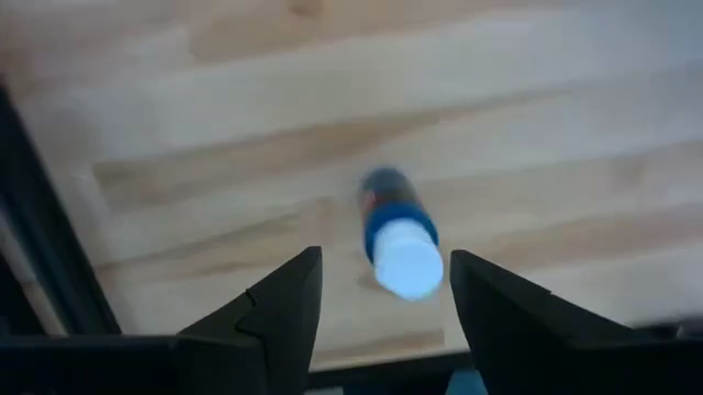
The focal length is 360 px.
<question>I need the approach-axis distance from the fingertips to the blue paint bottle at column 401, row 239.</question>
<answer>Looks like 3.1 centimetres.</answer>
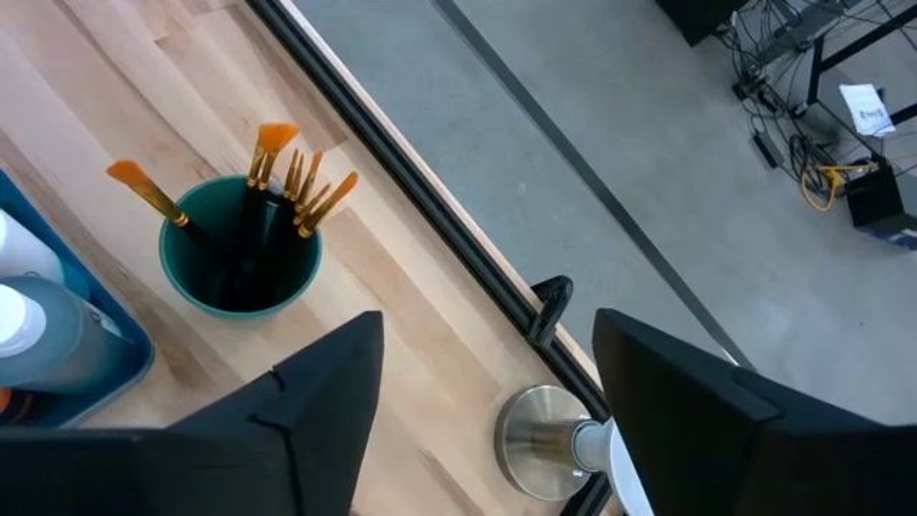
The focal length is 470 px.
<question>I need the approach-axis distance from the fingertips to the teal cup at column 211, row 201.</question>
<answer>Looks like 17.5 centimetres.</answer>
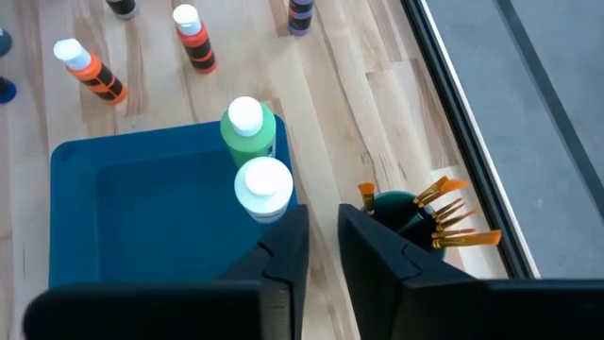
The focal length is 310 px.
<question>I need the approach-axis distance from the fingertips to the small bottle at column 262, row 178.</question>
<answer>Looks like 12.2 centimetres.</answer>
